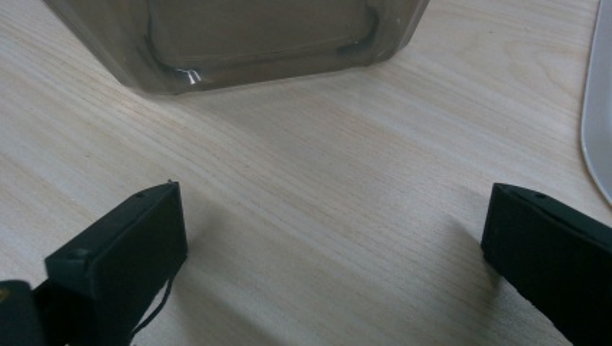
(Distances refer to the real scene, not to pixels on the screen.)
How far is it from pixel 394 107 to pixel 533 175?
0.054 meters

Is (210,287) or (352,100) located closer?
(210,287)

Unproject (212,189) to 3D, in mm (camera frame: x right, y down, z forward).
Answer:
(-32, 6, 107)

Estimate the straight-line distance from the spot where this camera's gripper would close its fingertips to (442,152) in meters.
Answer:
0.043

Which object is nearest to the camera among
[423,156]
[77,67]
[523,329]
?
[523,329]

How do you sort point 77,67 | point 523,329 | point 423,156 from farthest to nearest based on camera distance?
point 77,67, point 423,156, point 523,329

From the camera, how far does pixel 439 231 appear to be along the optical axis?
10.0 cm

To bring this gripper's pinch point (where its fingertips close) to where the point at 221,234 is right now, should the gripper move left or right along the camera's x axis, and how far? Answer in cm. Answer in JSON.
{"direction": "left", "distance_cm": 3.6}

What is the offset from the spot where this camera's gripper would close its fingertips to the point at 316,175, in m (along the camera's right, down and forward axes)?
(-0.005, -0.006, -0.003)

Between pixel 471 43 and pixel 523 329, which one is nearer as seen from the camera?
pixel 523 329

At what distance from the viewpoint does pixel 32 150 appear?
0.114m

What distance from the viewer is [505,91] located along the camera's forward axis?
0.412ft

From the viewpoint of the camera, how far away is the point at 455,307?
0.294 feet

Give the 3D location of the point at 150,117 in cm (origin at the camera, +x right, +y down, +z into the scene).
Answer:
(-6.0, -2.1, 12.1)

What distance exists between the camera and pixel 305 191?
107 mm

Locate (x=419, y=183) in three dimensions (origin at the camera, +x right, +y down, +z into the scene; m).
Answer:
(0.039, 0.004, 0.107)

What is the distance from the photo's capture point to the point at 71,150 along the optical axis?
0.375 feet

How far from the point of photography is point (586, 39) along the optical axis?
0.139 meters

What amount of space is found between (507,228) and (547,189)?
0.149ft

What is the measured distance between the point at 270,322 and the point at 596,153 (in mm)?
127

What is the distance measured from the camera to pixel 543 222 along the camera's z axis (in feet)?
0.219

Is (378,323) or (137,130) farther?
(137,130)

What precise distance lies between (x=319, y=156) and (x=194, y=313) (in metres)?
0.064

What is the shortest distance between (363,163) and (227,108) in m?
0.056

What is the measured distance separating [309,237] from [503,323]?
0.197ft

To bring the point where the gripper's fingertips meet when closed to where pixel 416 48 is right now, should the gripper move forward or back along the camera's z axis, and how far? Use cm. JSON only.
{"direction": "forward", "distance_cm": 2.4}

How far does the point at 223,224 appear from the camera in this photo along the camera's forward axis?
0.333 ft
